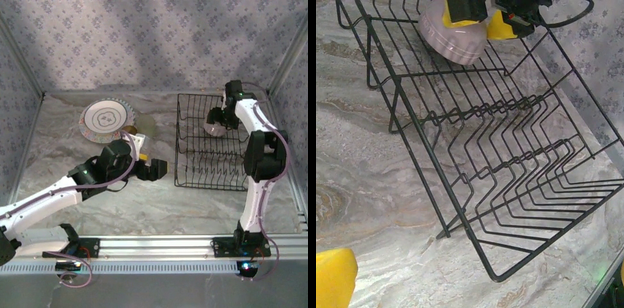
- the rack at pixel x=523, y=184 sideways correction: right 5.7 cm
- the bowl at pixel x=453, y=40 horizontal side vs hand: left
